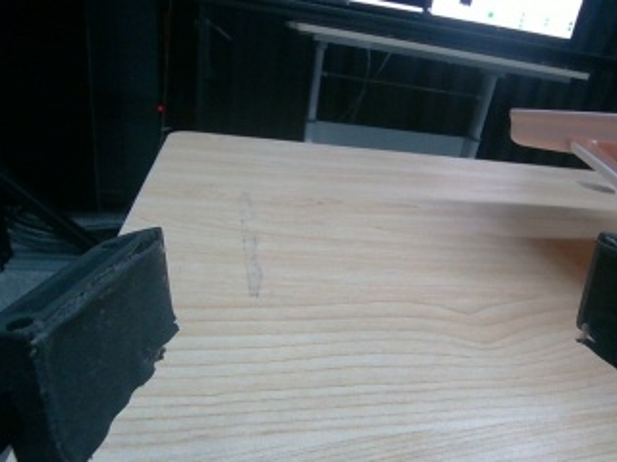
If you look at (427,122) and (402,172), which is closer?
(402,172)

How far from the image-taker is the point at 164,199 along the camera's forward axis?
32.2 cm

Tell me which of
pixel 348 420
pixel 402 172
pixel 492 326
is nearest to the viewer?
pixel 348 420

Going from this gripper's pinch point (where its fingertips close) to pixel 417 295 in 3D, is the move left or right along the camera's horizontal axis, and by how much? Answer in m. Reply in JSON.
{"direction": "right", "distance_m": 0.047}

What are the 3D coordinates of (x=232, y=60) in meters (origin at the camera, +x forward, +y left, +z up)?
(1.230, 0.220, 0.496)

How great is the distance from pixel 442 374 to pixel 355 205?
191 millimetres

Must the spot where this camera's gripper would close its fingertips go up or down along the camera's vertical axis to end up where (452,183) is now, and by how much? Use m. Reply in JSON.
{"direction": "up", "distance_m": 0.059}

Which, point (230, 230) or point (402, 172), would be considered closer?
point (230, 230)

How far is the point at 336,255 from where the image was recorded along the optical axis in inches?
10.84

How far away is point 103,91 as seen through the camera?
1176 millimetres

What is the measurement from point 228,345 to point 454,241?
0.20m

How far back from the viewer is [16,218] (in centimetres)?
120.8

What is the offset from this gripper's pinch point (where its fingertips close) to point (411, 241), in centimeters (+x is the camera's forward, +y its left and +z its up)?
(19.5, -6.0, 0.0)

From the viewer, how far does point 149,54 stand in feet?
3.78

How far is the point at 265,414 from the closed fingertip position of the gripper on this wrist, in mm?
84

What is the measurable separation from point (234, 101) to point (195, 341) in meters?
1.19

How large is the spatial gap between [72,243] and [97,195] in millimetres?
239

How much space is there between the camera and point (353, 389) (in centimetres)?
17.4

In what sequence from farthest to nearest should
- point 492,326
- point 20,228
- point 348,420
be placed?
1. point 20,228
2. point 492,326
3. point 348,420

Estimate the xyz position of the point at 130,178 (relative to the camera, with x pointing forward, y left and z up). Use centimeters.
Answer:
(129.7, 53.6, 16.0)

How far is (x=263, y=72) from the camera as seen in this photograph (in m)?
1.26

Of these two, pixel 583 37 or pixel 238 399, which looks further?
pixel 583 37

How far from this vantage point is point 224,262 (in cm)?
25.2

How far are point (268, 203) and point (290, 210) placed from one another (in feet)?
0.07

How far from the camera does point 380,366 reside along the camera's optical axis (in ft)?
0.61

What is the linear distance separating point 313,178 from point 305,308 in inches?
8.12

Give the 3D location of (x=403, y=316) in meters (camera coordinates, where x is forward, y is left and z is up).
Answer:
(0.223, -0.052, -0.046)
